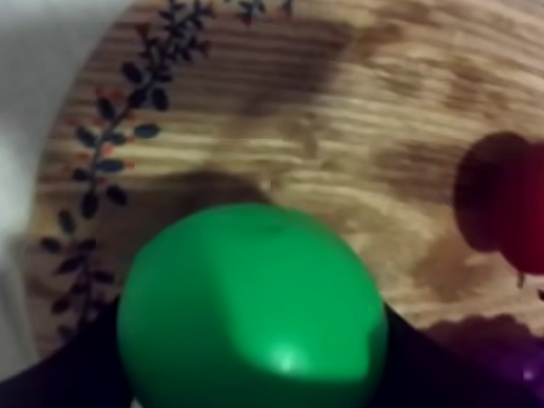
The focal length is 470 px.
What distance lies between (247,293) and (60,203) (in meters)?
0.087

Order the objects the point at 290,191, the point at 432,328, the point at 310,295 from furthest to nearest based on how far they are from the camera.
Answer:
the point at 432,328
the point at 290,191
the point at 310,295

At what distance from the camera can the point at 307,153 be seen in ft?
0.544

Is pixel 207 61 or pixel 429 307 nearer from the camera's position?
pixel 207 61

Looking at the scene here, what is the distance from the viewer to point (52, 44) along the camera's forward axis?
0.480 ft

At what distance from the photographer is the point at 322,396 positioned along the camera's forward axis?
9.2 centimetres

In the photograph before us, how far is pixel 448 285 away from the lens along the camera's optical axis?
0.187 meters

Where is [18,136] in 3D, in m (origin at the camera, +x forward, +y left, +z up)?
(0.151, 0.091, 0.025)

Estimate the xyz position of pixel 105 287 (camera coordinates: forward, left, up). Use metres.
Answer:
(0.159, 0.060, -0.030)

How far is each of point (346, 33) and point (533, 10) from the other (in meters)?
0.086

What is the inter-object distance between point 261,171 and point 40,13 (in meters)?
0.099

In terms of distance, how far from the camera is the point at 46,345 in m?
0.159

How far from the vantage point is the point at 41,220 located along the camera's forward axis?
5.88 inches

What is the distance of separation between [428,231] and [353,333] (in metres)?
0.093

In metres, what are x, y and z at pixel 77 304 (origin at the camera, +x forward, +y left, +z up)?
(0.158, 0.071, -0.037)

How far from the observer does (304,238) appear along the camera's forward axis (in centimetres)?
10.9

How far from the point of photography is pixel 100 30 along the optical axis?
14.8 centimetres

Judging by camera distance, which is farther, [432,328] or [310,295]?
[432,328]

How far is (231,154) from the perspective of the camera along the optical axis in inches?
6.29

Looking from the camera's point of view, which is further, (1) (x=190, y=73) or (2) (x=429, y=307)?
(2) (x=429, y=307)

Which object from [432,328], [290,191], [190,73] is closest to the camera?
[190,73]

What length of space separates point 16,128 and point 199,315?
0.352 feet

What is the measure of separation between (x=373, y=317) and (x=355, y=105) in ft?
0.278
